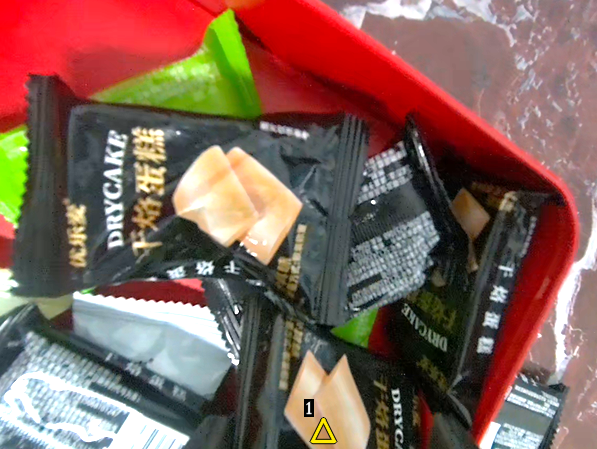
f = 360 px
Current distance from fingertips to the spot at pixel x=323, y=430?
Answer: 3mm
